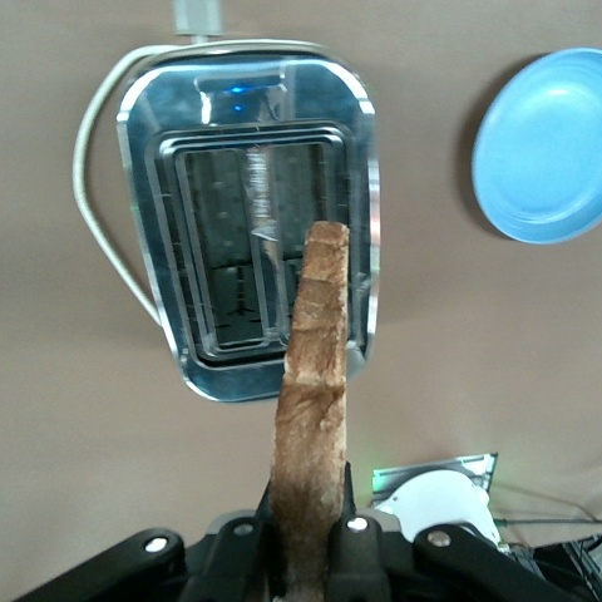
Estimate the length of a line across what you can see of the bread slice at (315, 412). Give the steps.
Physical span: about 1.8 cm
Edge pixels: (277, 410), (345, 414)
Apparent span = sqrt((345 - 277)^2 + (414 - 410)^2) = 68 px
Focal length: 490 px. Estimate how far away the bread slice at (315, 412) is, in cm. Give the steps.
Distance from the camera = focal length * physical span / apparent span = 490 * 1.8 / 68 = 13.0 cm
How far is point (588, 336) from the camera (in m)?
0.666
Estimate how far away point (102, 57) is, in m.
0.399
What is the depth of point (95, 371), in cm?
53.4
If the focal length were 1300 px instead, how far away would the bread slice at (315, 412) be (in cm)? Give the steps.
Distance from the camera = focal length * physical span / apparent span = 1300 * 1.8 / 68 = 34.4 cm
